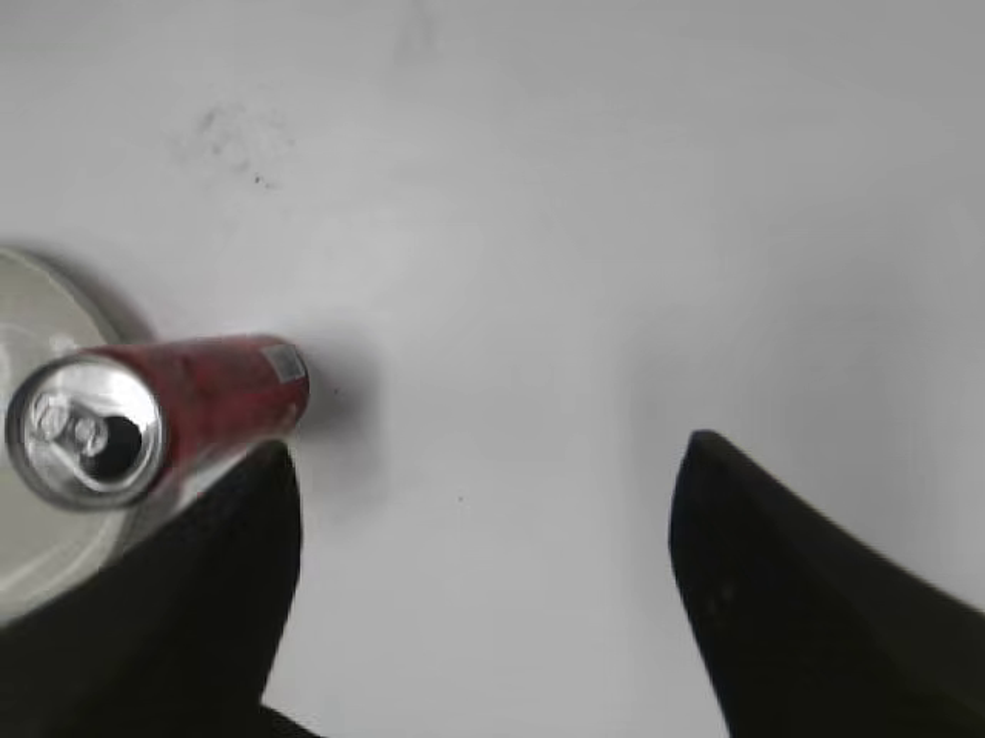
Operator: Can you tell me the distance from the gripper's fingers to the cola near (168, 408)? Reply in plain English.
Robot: 17 cm from the fingertips.
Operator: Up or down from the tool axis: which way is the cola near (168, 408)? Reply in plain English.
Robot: Shift down.
